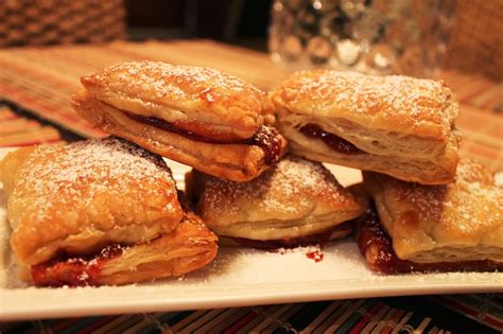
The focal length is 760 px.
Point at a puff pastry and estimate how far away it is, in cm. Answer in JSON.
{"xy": [185, 117], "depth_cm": 27.8}
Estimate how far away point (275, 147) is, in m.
0.293
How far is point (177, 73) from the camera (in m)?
0.283
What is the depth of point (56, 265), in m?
0.245
